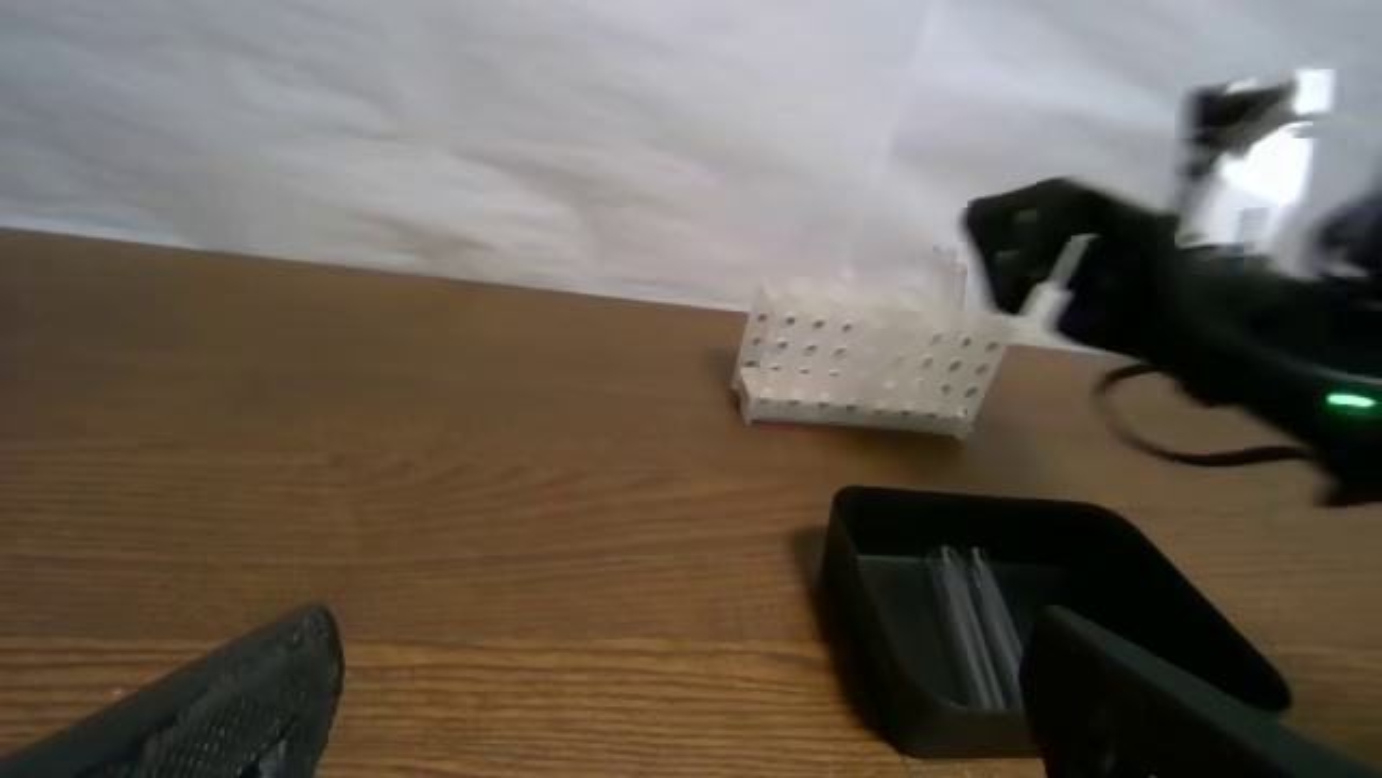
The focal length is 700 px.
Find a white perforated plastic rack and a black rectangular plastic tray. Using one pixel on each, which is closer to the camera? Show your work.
White perforated plastic rack: pixel (860, 357), depth ~ 49.6 cm
Black rectangular plastic tray: pixel (1076, 560), depth ~ 40.7 cm
Compare the depths: 40.7 < 49.6
Closer: black rectangular plastic tray
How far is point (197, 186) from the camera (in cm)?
54.1
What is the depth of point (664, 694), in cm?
29.8
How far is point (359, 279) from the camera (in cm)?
58.0
